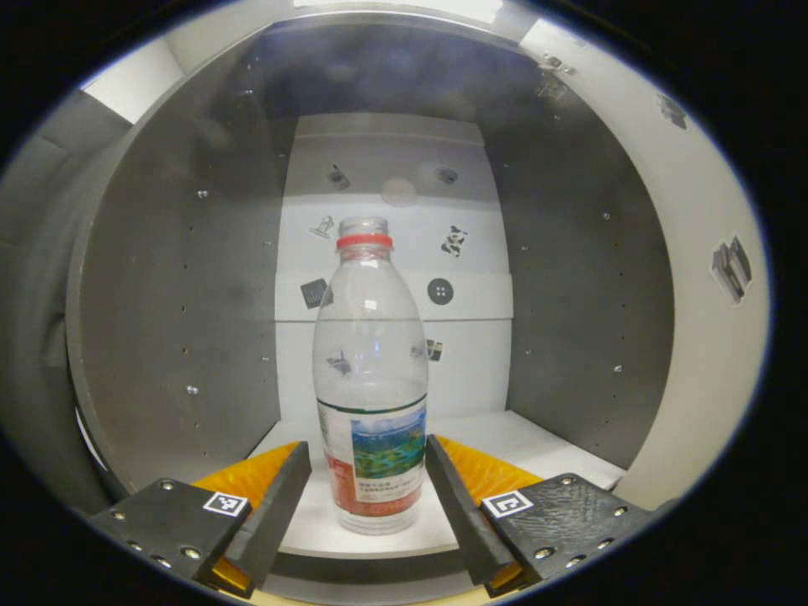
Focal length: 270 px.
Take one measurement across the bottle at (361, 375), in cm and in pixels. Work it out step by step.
Physical size ≈ 6.1 cm
Edges: (313, 379), (428, 371)
Apparent size = sqrt((428 - 313)^2 + (379 - 371)^2) = 115 px
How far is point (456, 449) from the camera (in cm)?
12.3
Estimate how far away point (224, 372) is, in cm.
22.3
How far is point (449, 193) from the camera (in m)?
0.404
